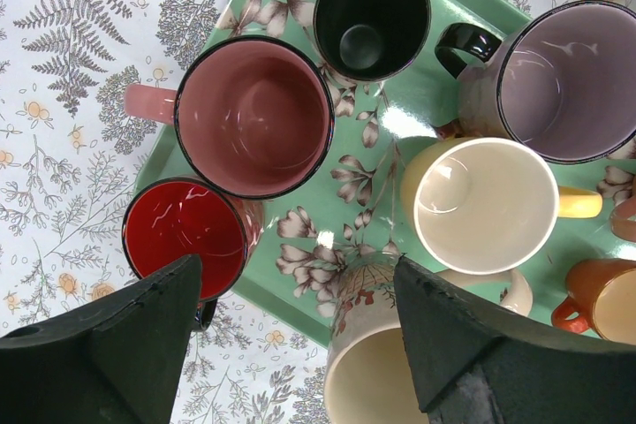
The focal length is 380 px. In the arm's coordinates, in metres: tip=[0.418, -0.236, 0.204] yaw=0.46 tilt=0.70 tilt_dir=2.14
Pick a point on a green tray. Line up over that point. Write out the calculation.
Green tray: at (414, 102)
Spot straight below the gripper: (316, 201)
Offset right in the picture ≈ 0.078 m
Offset up in the picture ≈ 0.083 m
Picture right, in the arm's axes = (cos(yaw), sin(yaw)) = (cos(0.46), sin(0.46)) = (0.896, 0.444)
Picture up, in the arm's axes = (-sin(yaw), cos(yaw)) = (-0.444, 0.896)
Move = offset right × picture right + offset up × picture up = 0.078 × (0.896, 0.444) + 0.083 × (-0.444, 0.896) = (0.033, 0.109) m
New position = tip + move = (0.418, -0.236) + (0.033, 0.109) = (0.451, -0.127) m
Distance to move = √(0.033² + 0.109²) = 0.114 m
Lined up before moving (within 0.02 m)? 0.114 ≥ 0.02, so no
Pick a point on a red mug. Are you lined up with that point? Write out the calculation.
Red mug: at (185, 220)
Spot straight below the gripper: (316, 201)
Offset right in the picture ≈ -0.115 m
Offset up in the picture ≈ -0.018 m
Picture right, in the arm's axes = (cos(yaw), sin(yaw)) = (cos(0.46), sin(0.46)) = (0.896, 0.444)
Picture up, in the arm's axes = (-sin(yaw), cos(yaw)) = (-0.444, 0.896)
Move = offset right × picture right + offset up × picture up = -0.115 × (0.896, 0.444) + (-0.018) × (-0.444, 0.896) = (-0.095, -0.067) m
New position = tip + move = (0.418, -0.236) + (-0.095, -0.067) = (0.323, -0.303) m
Distance to move = √((-0.095)² + (-0.067)²) = 0.116 m
Lined up (within 0.02 m)? 0.116 ≥ 0.02, so no
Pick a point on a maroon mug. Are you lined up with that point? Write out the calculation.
Maroon mug: at (247, 110)
Spot straight below the gripper: (316, 201)
Offset right in the picture ≈ -0.058 m
Offset up in the picture ≈ 0.075 m
Picture right, in the arm's axes = (cos(yaw), sin(yaw)) = (cos(0.46), sin(0.46)) = (0.896, 0.444)
Picture up, in the arm's axes = (-sin(yaw), cos(yaw)) = (-0.444, 0.896)
Move = offset right × picture right + offset up × picture up = -0.058 × (0.896, 0.444) + 0.075 × (-0.444, 0.896) = (-0.085, 0.041) m
New position = tip + move = (0.418, -0.236) + (-0.085, 0.041) = (0.333, -0.195) m
Distance to move = √((-0.085)² + 0.041²) = 0.094 m
Lined up (within 0.02 m)? 0.094 ≥ 0.02, so no
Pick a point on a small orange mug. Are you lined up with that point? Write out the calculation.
Small orange mug: at (619, 289)
Spot straight below the gripper: (316, 201)
Offset right in the picture ≈ 0.222 m
Offset up in the picture ≈ -0.052 m
Picture right, in the arm's axes = (cos(yaw), sin(yaw)) = (cos(0.46), sin(0.46)) = (0.896, 0.444)
Picture up, in the arm's axes = (-sin(yaw), cos(yaw)) = (-0.444, 0.896)
Move = offset right × picture right + offset up × picture up = 0.222 × (0.896, 0.444) + (-0.052) × (-0.444, 0.896) = (0.222, 0.052) m
New position = tip + move = (0.418, -0.236) + (0.222, 0.052) = (0.640, -0.184) m
Distance to move = √(0.222² + 0.052²) = 0.228 m
Lined up (within 0.02 m)? 0.228 ≥ 0.02, so no
